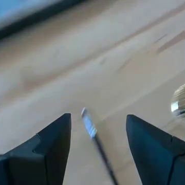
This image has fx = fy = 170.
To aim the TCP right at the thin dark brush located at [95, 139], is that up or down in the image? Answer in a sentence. From the wrist cam's viewpoint, getting the tool on the thin dark brush located at [95, 139] means going down.
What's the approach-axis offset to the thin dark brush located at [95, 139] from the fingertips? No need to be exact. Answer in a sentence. Only counting the approach direction, the thin dark brush located at [95, 139] is forward of the fingertip plane by 4 inches.
